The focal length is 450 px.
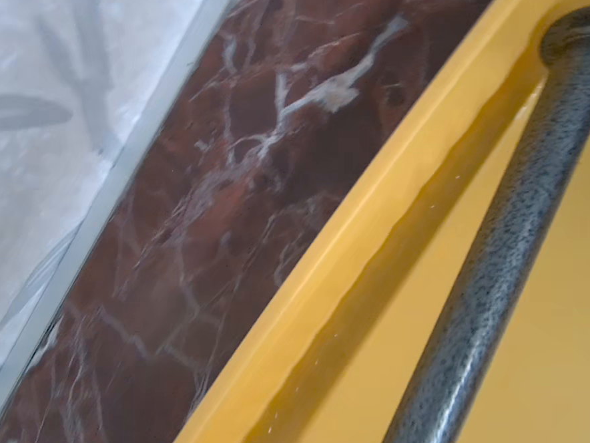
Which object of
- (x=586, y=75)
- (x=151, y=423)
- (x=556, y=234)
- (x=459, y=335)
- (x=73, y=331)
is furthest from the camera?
(x=73, y=331)

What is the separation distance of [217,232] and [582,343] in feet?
0.621

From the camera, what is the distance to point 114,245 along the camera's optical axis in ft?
1.006

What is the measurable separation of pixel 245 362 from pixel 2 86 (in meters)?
0.210

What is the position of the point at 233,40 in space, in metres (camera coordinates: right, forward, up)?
(-0.046, 0.321, 0.118)

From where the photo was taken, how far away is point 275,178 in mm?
290

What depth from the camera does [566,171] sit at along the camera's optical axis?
216mm

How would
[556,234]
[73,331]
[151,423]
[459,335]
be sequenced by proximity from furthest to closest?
1. [73,331]
2. [151,423]
3. [556,234]
4. [459,335]

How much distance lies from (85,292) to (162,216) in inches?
3.18

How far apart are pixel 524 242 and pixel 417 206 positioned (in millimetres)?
57

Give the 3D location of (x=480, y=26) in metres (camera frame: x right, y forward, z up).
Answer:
(0.070, 0.209, 0.072)

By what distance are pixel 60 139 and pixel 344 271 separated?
21.3 centimetres

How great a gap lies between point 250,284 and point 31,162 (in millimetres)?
170

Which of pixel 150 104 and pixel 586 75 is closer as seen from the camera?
pixel 586 75

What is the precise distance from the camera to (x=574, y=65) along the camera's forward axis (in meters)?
0.228

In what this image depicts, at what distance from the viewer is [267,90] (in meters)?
0.305

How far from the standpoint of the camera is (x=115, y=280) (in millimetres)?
300

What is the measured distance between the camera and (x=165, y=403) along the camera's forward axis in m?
0.272

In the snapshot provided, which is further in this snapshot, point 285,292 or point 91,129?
point 91,129

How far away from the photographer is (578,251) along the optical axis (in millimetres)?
246

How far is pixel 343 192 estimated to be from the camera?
278 millimetres

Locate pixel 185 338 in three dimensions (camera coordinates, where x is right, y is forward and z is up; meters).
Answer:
(-0.071, 0.279, -0.071)

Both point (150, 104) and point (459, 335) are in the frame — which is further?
point (150, 104)
